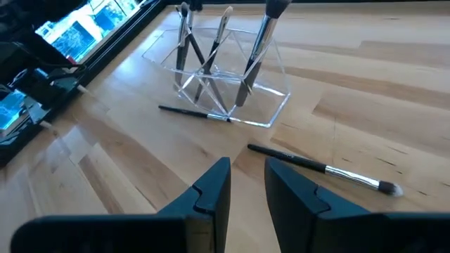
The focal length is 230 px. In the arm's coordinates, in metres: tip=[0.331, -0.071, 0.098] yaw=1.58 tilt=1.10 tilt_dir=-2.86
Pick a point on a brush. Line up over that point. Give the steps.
Brush: pixel (391, 189)
Spot straight below the gripper: (304, 223)
Offset right in the picture ≈ 0.068 m
Offset up in the picture ≈ 0.014 m
Picture right, in the arm's axes = (cos(yaw), sin(yaw)) = (cos(1.58), sin(1.58)) = (-0.009, 1.000)
Picture up, in the arm's axes = (-sin(yaw), cos(yaw)) = (-1.000, -0.009)
Move = offset right * picture right + offset up * picture up = 0.068 * (-0.009, 1.000) + 0.014 * (-1.000, -0.009) = (-0.015, 0.068) m
Target = tip + move = (0.331, -0.071) + (-0.015, 0.068) = (0.316, -0.003) m
Length of the move = sqrt((-0.015)^2 + 0.068^2) = 0.070 m
Lined up before moving (within 0.02 m)? 0.070 >= 0.02, so no
